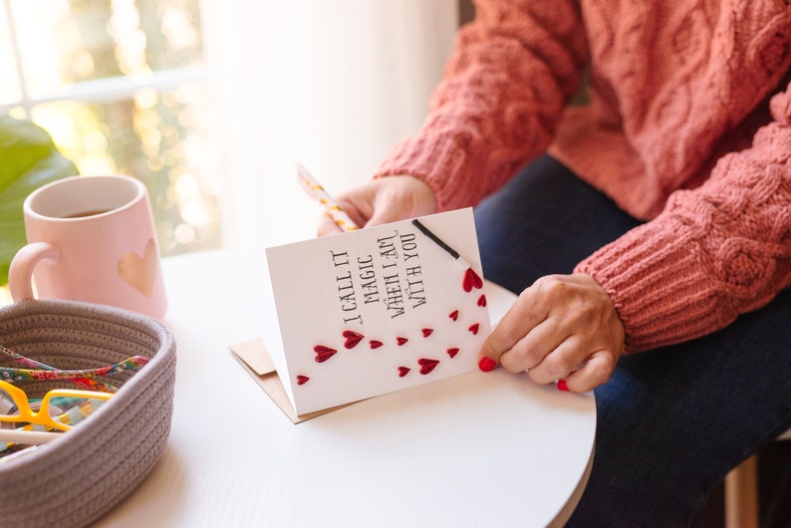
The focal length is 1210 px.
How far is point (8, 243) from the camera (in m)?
0.928
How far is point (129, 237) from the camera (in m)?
0.873
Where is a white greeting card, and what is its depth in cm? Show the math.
Location: (378, 309)
Edges: (270, 355), (479, 267)
Size in the image = sqrt((479 - 270)^2 + (355 - 267)^2) = 227 px
Physical size: about 15.3 cm
Depth = focal length * physical size / size in the image = 1210 * 15.3 / 227 = 81.6 cm
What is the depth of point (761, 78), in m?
0.996
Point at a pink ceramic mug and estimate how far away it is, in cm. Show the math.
Location: (92, 245)
Edges: (26, 225), (159, 267)
Size in the image = sqrt((159 - 26)^2 + (267 - 225)^2) = 139 px
Physical size: about 10.1 cm
Depth = focal length * physical size / size in the image = 1210 * 10.1 / 139 = 87.9 cm
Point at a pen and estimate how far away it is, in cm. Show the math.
Location: (325, 199)
Edges: (297, 163), (353, 230)
Size in the image = sqrt((353 - 297)^2 + (230 - 163)^2) = 87 px
Physical size: about 6.6 cm
Depth = focal length * physical size / size in the image = 1210 * 6.6 / 87 = 91.8 cm
